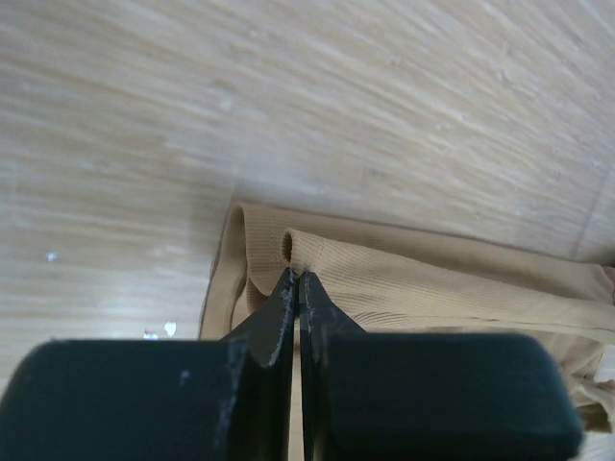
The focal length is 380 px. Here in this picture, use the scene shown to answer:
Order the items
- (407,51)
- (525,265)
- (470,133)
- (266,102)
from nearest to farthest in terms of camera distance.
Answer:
(266,102) < (407,51) < (470,133) < (525,265)

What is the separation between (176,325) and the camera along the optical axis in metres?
0.186

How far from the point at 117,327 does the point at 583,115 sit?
36.4 centimetres

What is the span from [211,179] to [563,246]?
0.329m

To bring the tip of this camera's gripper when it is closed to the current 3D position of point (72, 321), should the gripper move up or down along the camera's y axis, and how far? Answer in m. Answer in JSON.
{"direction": "down", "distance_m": 0.020}

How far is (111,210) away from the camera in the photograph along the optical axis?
15.8 centimetres

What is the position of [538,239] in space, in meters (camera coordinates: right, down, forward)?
(0.197, 0.006, 0.321)

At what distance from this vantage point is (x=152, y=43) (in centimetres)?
14.8

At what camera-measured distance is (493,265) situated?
0.288 m

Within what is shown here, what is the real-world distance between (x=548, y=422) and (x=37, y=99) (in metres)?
0.171

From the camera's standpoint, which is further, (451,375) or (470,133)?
(470,133)

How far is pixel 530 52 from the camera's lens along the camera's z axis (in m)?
0.251

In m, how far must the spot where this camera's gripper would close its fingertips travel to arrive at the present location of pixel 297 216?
0.055

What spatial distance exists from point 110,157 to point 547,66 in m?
0.286

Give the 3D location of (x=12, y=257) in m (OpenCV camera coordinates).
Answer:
(-0.116, 0.010, 0.146)

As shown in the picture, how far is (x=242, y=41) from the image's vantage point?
0.164 meters

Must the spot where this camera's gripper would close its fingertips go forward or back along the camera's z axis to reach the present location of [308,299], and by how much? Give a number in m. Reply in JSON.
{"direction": "back", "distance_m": 0.038}

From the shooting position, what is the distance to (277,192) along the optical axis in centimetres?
19.2

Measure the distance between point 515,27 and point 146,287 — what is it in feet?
0.879

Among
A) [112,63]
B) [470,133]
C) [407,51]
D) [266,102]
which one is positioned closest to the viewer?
[112,63]

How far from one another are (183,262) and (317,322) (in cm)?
10.7

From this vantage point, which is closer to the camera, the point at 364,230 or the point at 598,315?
the point at 364,230

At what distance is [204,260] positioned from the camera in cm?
18.4

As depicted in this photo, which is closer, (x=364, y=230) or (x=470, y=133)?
(x=364, y=230)

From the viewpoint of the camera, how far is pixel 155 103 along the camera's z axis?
0.507ft

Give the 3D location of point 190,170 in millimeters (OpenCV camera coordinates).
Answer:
(-53, -28, 169)

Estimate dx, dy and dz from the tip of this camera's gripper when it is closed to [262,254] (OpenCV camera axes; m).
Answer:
(-0.019, -0.008, 0.033)
